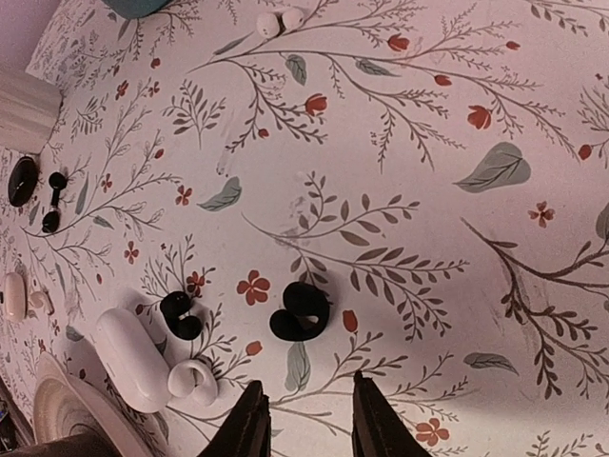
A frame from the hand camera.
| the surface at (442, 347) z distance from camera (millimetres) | 117 |
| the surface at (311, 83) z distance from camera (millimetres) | 154 |
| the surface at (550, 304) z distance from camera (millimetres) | 103 |
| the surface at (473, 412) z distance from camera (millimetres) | 107 |
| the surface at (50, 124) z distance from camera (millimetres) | 255 |
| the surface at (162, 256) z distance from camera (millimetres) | 174 |
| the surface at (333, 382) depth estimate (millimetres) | 131 |
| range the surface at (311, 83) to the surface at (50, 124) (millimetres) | 290 |
